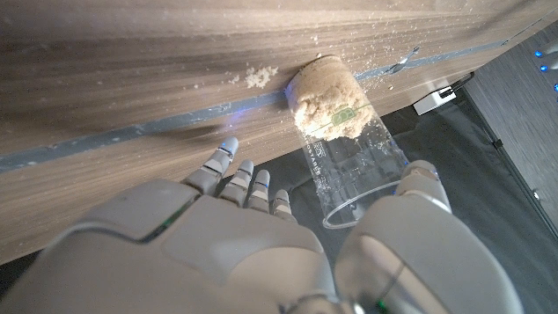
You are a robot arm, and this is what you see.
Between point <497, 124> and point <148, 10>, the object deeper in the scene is point <497, 124>.
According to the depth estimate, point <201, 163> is 0.27 meters from the camera.
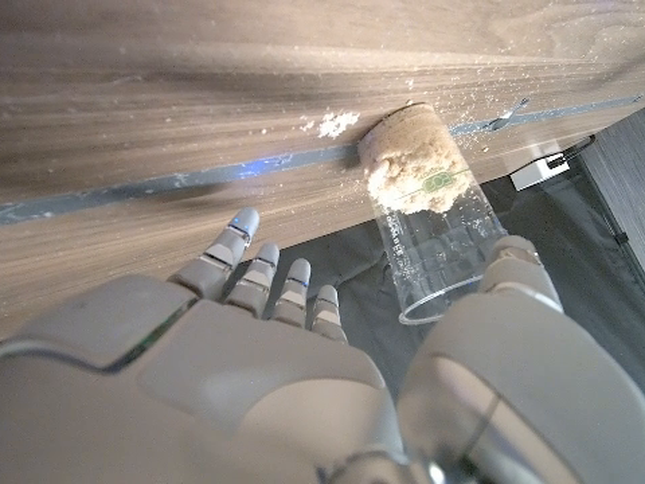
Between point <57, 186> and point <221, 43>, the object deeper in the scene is point <57, 186>.
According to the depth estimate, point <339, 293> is 0.50 meters from the camera.
